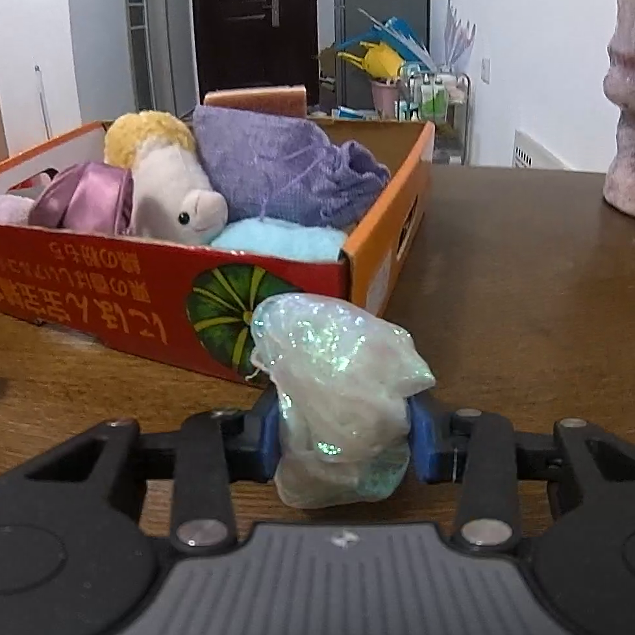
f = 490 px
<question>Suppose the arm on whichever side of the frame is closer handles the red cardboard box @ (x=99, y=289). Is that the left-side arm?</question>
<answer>yes</answer>
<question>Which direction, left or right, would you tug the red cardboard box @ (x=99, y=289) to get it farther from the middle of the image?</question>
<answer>left</answer>
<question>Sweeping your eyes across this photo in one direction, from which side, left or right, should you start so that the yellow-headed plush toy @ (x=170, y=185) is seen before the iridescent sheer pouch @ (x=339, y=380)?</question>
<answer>left</answer>
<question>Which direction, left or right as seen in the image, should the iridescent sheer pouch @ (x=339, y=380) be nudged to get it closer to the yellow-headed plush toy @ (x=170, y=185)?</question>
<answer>left</answer>
